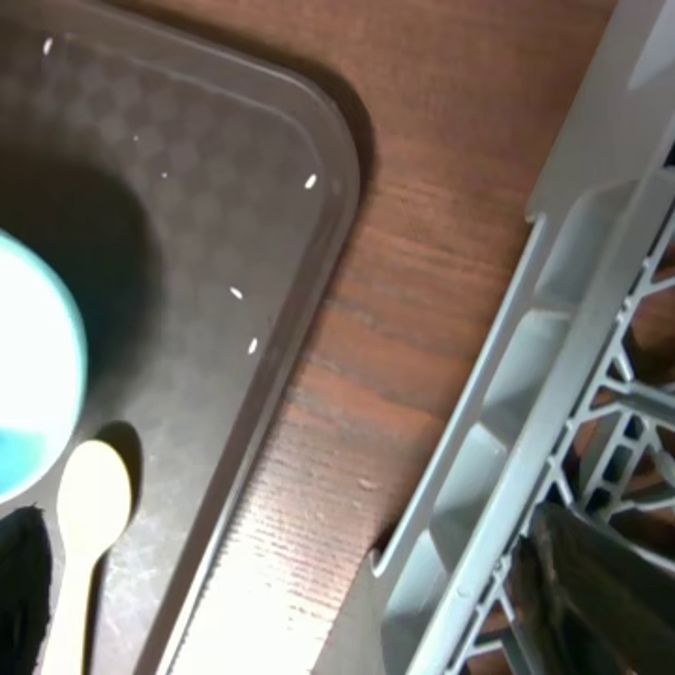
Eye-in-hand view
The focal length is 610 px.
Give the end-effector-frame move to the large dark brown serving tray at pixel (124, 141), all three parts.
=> 6.9 cm left; 3.7 cm up; 20.9 cm forward
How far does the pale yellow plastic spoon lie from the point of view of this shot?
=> 27.2 cm
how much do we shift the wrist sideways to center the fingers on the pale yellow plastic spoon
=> 8.1 cm left
